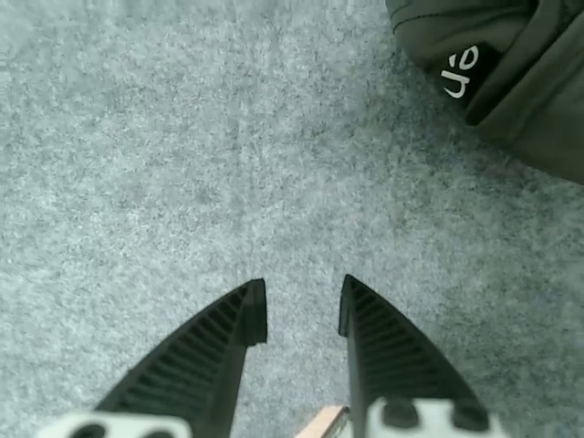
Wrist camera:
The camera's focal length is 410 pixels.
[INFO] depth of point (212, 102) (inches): 8.0
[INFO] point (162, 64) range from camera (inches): 8.0
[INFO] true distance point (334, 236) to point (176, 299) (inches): 3.6
